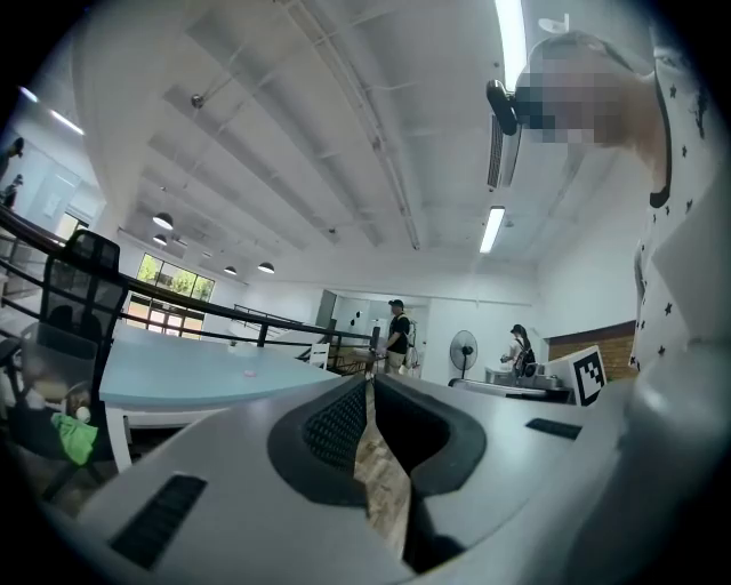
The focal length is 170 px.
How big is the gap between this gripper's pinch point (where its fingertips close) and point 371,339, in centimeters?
419.7

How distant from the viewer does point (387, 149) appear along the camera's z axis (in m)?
1.946

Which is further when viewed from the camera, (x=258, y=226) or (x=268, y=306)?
(x=268, y=306)

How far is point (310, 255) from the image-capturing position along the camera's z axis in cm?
626.8

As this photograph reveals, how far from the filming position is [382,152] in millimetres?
2077

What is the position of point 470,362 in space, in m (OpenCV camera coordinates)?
(2.088, 1.488, 3.071)

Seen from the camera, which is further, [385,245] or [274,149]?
[385,245]

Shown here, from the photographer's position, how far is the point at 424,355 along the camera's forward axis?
3811 mm

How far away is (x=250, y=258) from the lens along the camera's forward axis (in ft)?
21.873

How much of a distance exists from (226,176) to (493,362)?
24.559 ft

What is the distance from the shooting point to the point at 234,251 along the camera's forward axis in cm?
620.8

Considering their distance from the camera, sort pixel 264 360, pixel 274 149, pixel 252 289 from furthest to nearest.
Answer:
pixel 252 289, pixel 274 149, pixel 264 360

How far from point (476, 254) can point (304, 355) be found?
494.4 centimetres

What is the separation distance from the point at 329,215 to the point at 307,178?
1249 mm

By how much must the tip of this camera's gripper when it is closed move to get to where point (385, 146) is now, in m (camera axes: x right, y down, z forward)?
(0.229, -1.947, 1.783)

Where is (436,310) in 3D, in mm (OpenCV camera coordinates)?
(1676, 491, 3993)

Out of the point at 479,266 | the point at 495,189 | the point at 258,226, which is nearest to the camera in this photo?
the point at 495,189

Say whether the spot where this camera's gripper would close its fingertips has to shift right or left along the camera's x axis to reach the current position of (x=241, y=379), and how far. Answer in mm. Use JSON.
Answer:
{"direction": "left", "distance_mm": 572}

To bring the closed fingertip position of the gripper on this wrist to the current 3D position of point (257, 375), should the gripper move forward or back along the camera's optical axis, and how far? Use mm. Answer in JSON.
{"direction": "forward", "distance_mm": 635}

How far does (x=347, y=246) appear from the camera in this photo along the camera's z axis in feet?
18.715

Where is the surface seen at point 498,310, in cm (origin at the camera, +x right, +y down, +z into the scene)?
(294.7, 45.7, 333.4)

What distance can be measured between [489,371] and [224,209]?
8.098 metres

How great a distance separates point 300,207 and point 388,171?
2696 mm

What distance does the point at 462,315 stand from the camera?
12.068 ft

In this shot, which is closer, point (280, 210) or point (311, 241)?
point (280, 210)

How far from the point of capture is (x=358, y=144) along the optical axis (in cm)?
222.4

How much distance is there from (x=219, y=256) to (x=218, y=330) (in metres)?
3.215
